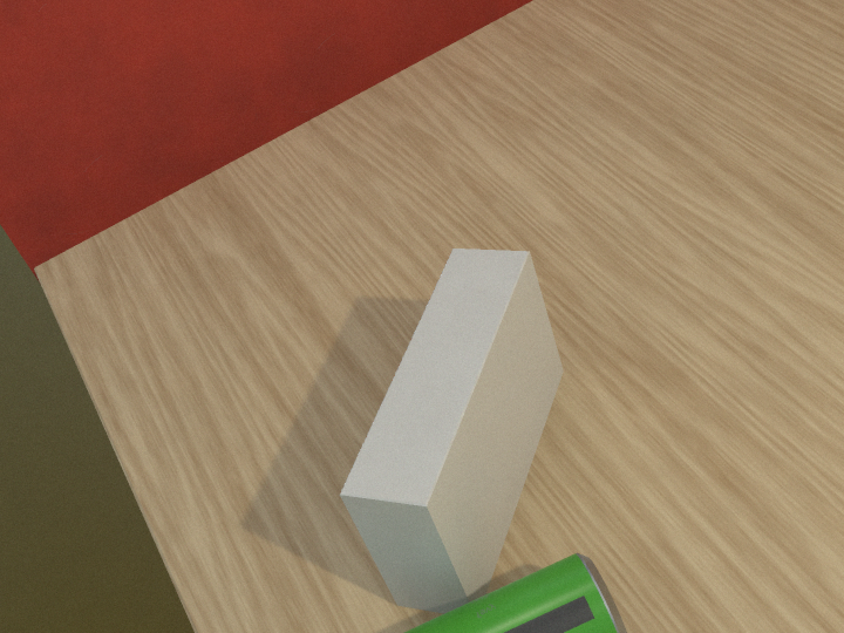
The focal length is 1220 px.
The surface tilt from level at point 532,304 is 90°.
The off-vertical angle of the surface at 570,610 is 64°.
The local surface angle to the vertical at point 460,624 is 77°.
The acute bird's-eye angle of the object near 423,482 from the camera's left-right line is 70°.
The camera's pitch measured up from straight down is 48°.
